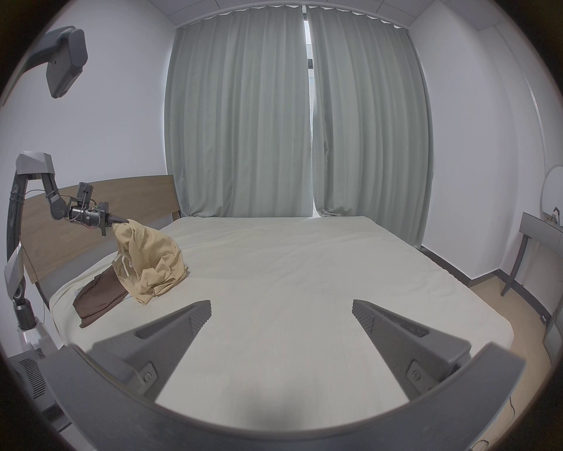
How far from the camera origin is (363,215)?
4.772 feet

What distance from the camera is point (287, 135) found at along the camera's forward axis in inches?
49.07

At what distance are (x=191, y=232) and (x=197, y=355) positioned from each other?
0.966m

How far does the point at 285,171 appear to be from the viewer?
135.5 centimetres

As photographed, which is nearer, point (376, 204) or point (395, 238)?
point (395, 238)

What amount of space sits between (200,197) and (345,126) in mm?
1567

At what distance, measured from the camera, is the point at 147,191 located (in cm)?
104.1

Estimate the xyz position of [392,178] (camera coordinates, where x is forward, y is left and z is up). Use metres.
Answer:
(1.262, -1.099, 0.463)

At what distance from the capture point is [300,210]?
1.465 metres

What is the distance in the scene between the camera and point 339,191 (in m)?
1.360

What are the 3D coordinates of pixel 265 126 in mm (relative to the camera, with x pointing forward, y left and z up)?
(1220, 142, 891)

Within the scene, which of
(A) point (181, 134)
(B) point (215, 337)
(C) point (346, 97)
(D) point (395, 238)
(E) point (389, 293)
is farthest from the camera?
(A) point (181, 134)

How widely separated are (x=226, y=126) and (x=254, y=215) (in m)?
0.911

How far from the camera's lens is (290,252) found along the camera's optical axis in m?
0.761

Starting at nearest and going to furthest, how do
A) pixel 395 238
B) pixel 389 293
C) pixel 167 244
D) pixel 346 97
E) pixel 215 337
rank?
pixel 215 337, pixel 389 293, pixel 167 244, pixel 395 238, pixel 346 97

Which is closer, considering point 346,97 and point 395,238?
point 395,238

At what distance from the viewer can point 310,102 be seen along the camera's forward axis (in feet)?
3.756

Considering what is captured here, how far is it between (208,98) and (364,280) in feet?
6.158

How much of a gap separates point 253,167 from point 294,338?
4.460 feet

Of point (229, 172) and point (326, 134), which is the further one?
point (229, 172)

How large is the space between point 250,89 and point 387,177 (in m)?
1.556

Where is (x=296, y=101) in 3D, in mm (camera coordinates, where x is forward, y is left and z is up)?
(1137, -141, 1121)

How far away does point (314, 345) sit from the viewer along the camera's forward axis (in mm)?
301
